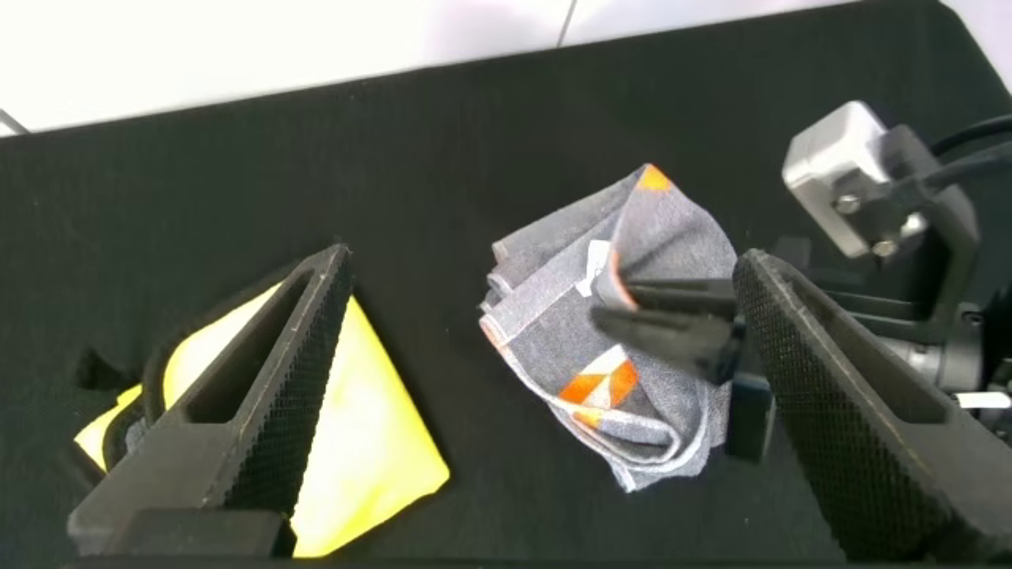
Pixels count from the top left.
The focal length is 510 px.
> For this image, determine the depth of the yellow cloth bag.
Roughly 27.6 cm from the viewpoint.
